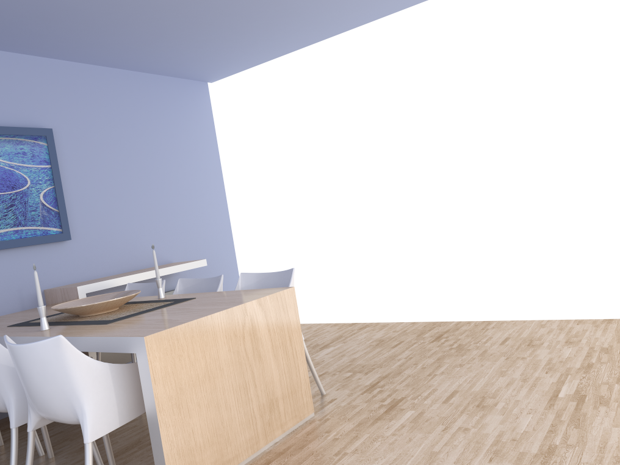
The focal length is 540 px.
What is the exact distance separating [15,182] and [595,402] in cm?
403

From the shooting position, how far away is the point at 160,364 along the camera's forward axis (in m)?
2.18

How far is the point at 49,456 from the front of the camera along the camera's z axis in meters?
2.95

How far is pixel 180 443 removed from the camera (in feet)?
7.26

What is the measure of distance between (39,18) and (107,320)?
2.25 meters

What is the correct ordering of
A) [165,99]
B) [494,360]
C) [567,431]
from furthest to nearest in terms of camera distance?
[165,99]
[494,360]
[567,431]

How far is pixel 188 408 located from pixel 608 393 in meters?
2.00

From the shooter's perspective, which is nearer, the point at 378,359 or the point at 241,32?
the point at 378,359

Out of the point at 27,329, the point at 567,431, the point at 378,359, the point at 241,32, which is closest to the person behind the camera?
the point at 567,431

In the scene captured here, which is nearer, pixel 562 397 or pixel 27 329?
pixel 562 397

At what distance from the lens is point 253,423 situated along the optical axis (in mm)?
2571

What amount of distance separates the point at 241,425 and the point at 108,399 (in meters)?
0.65

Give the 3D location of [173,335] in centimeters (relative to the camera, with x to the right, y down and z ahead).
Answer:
(-57, 43, 224)

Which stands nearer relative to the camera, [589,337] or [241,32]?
[589,337]

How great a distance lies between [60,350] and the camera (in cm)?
204

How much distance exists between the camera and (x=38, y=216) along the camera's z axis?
13.6 ft

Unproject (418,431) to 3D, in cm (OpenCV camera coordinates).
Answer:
(51, 94, 255)

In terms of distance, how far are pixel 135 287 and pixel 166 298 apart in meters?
0.92

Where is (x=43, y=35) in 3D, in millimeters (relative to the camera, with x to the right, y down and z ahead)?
(-1957, -1445, 3975)

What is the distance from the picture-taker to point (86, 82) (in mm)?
4702

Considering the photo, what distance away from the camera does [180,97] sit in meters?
5.57

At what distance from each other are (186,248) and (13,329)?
2.45 m

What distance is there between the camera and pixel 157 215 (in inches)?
203
